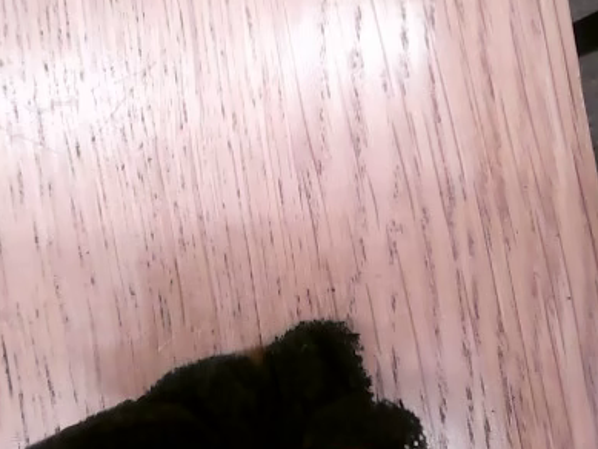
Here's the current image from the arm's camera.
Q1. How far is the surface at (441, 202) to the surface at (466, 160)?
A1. They're about 7mm apart.

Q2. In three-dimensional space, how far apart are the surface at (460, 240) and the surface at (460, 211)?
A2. 4mm or so.

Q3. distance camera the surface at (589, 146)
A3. About 79mm.

